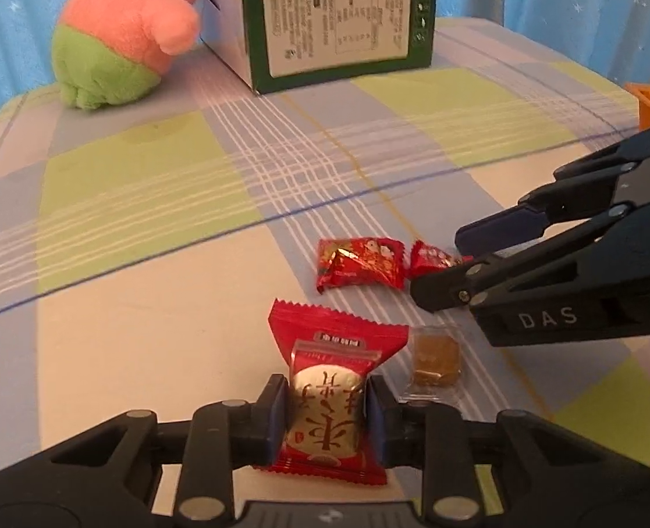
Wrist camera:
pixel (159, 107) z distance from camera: 375mm
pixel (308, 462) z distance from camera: 141mm
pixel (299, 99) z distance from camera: 374mm
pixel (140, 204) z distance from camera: 272mm
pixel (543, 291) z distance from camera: 117mm
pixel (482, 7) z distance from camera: 645mm
